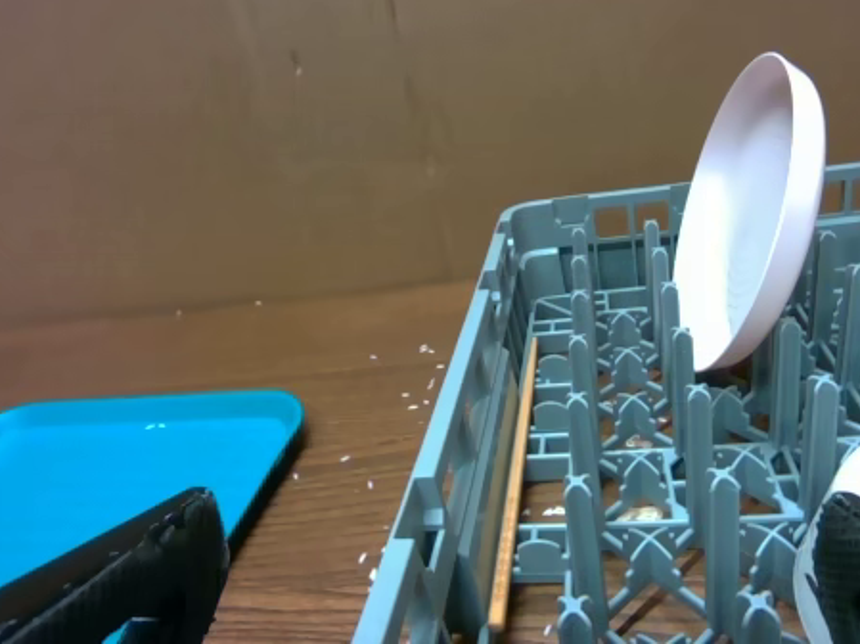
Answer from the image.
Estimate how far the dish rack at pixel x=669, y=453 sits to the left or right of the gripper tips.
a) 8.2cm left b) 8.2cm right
b
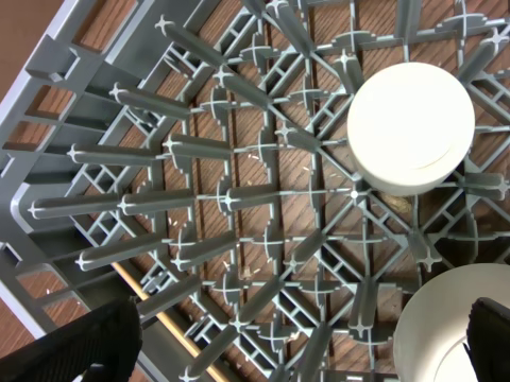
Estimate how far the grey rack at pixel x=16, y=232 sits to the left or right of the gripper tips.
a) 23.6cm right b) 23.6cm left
b
